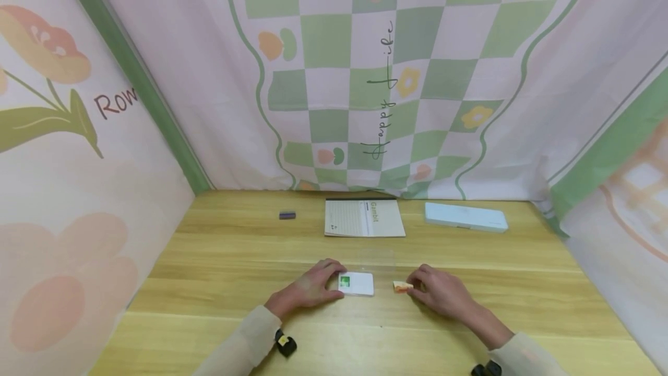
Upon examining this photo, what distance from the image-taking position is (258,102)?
0.522 metres

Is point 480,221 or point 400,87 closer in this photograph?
point 400,87

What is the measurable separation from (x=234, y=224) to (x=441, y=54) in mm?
660

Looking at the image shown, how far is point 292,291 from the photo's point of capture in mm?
485

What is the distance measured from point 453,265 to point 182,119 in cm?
74.1

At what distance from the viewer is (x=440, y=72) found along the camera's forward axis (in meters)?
0.489

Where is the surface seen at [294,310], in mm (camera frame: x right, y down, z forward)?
(-58, 290, 532)

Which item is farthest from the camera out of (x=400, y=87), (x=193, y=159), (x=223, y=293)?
(x=193, y=159)

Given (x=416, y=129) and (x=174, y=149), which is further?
(x=174, y=149)

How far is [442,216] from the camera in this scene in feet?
2.206

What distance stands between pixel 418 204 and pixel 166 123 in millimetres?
700

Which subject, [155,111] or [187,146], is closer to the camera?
[155,111]

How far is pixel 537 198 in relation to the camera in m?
0.703

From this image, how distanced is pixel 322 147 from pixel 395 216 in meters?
0.298

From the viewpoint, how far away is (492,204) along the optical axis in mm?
706

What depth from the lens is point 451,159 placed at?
65.2 centimetres

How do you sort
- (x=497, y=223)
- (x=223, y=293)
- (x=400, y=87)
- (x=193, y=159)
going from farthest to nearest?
(x=193, y=159) → (x=497, y=223) → (x=223, y=293) → (x=400, y=87)

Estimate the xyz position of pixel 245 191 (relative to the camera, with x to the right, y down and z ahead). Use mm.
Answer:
(-251, 12, 817)

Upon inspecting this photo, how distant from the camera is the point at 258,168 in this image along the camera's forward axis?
2.344ft

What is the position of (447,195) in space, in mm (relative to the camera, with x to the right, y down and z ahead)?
(368, 23, 728)

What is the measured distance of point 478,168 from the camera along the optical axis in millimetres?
676

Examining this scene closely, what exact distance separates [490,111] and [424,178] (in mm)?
231

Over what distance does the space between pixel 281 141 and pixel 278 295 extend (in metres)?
0.375
